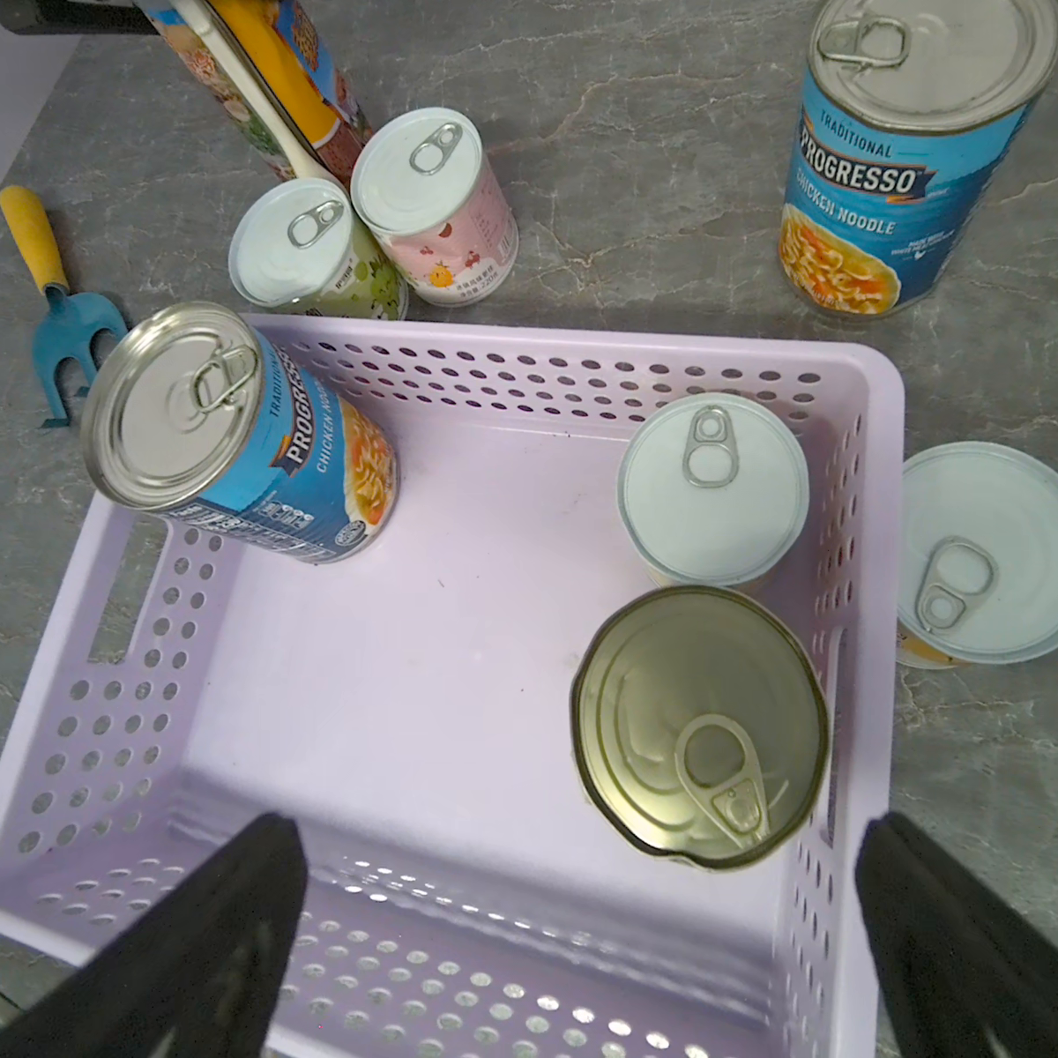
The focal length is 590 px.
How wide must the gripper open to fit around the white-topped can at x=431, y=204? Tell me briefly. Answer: It's about 7 cm across.
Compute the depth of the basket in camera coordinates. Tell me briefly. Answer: Its depth is about 31 cm.
